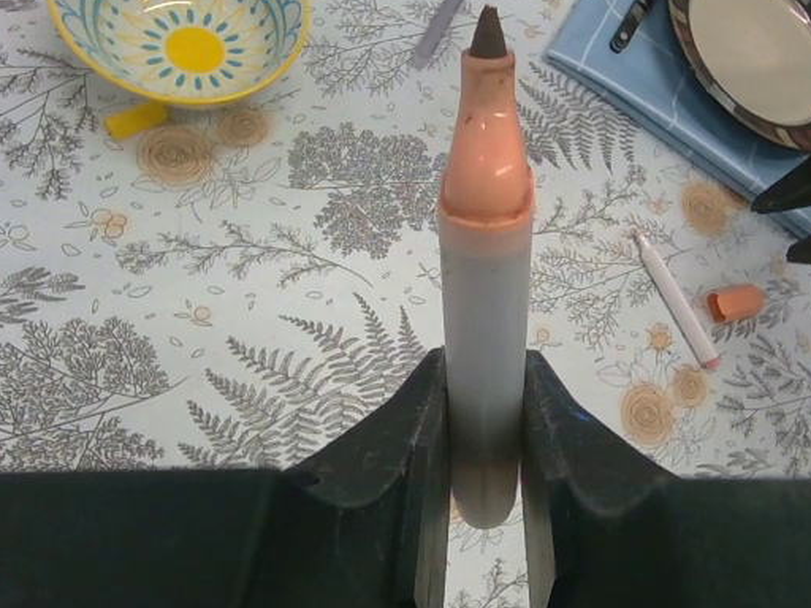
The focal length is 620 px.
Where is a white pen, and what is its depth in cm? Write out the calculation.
Location: (685, 317)
Opposite edges: (634, 231), (714, 366)
Span in the image = √((714 − 634)² + (366 − 231)²) = 157 px
Actual span ≈ 10.9 cm
Depth = focal length × actual span / span in the image = 620 × 10.9 / 157 = 43.0 cm
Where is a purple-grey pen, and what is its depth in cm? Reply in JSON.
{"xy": [442, 19], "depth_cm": 42.9}
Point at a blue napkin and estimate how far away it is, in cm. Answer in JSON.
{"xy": [650, 83], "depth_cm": 49.0}
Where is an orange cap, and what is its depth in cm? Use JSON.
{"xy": [731, 304], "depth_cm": 44.1}
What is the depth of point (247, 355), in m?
0.328
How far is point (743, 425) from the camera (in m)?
0.434
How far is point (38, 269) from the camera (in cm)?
30.4
